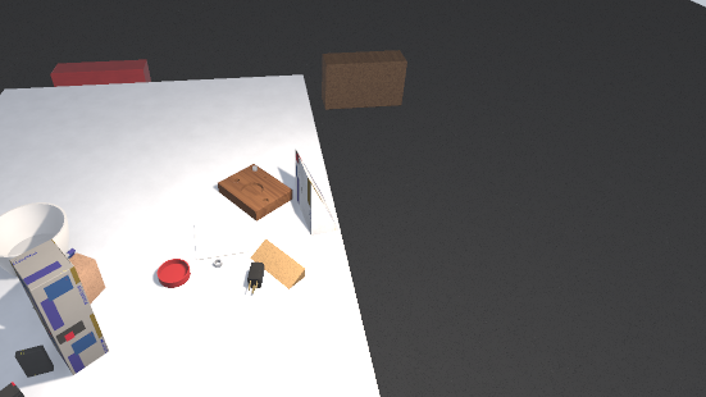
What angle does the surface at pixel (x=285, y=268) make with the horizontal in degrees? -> 28
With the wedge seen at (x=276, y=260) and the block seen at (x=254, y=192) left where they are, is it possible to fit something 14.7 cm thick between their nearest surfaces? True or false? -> False
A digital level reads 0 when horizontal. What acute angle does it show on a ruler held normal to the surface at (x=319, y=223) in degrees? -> 0
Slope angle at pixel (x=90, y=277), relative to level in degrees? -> 90
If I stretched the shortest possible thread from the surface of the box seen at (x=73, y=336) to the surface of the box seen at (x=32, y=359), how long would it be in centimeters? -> 1.5
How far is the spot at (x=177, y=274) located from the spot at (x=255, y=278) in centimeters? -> 16.1
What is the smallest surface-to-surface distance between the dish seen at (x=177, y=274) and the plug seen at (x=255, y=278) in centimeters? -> 11.7
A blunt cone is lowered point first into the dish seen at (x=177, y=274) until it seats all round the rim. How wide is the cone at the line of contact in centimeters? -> 5.6
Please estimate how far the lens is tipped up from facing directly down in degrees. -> 50
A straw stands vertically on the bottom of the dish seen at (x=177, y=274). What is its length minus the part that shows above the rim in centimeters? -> 1.1
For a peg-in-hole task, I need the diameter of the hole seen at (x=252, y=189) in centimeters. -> 5.1
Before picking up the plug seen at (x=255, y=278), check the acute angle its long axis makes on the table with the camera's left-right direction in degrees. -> 89
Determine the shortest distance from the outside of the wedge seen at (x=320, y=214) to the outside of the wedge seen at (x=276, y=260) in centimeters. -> 8.8
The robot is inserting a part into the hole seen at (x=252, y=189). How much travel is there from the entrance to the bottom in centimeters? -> 0.7
